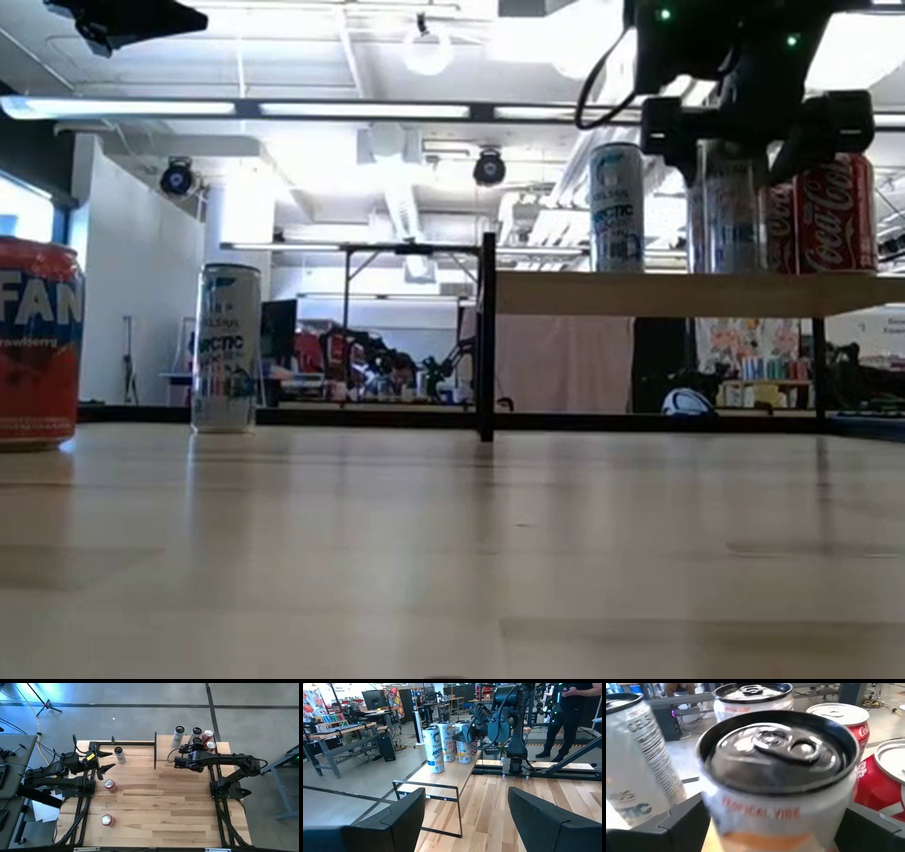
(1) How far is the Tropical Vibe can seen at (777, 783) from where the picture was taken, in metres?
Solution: About 0.061 metres
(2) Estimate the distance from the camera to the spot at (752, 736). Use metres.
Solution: About 0.082 metres
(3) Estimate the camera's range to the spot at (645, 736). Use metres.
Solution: About 0.114 metres
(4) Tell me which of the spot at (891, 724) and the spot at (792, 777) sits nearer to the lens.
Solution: The spot at (792, 777)
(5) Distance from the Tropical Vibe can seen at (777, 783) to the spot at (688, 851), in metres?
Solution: About 0.051 metres
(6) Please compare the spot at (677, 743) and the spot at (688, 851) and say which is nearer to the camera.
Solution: The spot at (688, 851)
